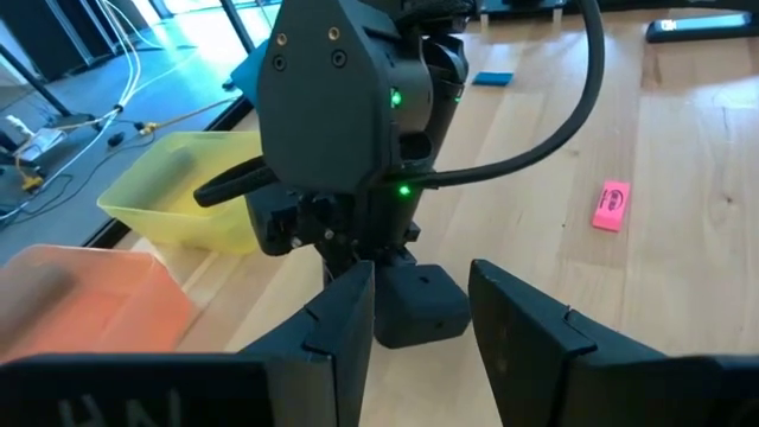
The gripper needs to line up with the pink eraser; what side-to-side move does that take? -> right: 0.183 meters
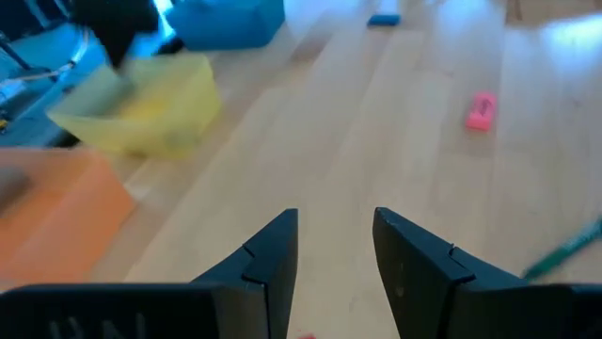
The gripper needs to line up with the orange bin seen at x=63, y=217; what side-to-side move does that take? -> left: 0.226 meters
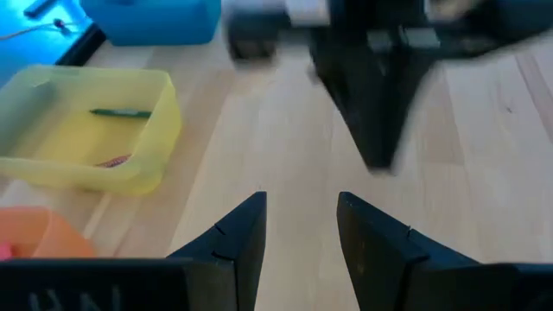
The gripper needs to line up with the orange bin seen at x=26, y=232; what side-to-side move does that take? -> left: 0.248 meters
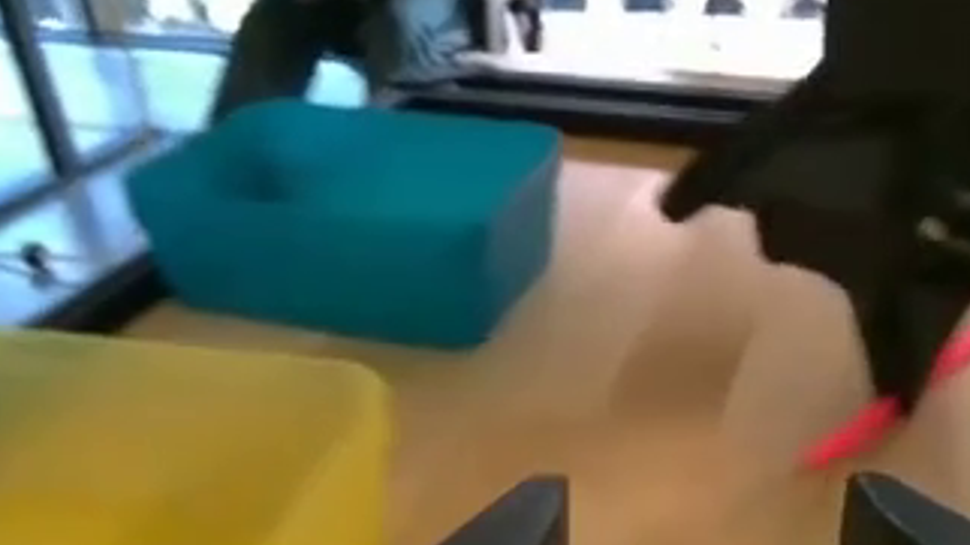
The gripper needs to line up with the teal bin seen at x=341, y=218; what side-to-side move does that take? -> left: 0.137 meters
